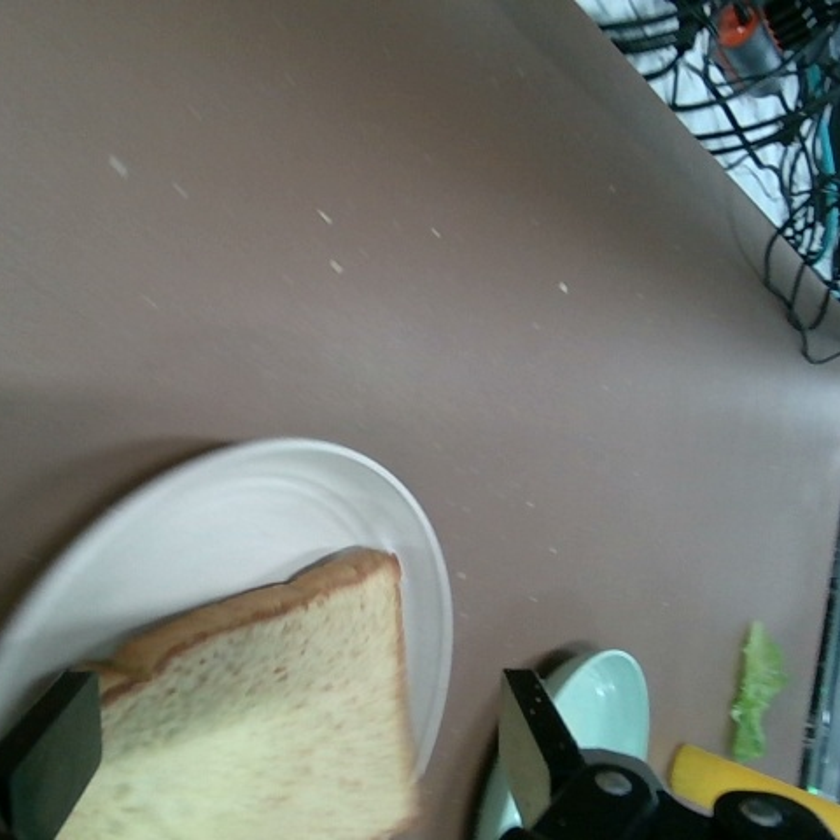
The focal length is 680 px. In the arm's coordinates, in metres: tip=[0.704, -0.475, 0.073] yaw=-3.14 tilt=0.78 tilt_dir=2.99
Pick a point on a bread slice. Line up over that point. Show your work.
Bread slice: at (256, 713)
Spot straight below the gripper: (148, 592)
Gap right in the picture ≈ 0.027 m
Gap up in the picture ≈ -0.048 m
Picture right, in the arm's axes = (cos(yaw), sin(yaw)) = (cos(-3.14), sin(-3.14)) = (-1.000, -0.002)
Picture up, in the arm's axes = (-sin(yaw), cos(yaw)) = (0.002, -1.000)
Move = gap right × picture right + gap up × picture up = 0.027 × (-1.000, -0.002) + (-0.048) × (0.002, -1.000) = (-0.027, 0.048) m
New position = tip + move = (0.704, -0.475) + (-0.027, 0.048) = (0.677, -0.427) m
Distance to move = √((-0.027)² + 0.048²) = 0.055 m
Lined up already (within 0.02 m)? 0.055 ≥ 0.02, so no
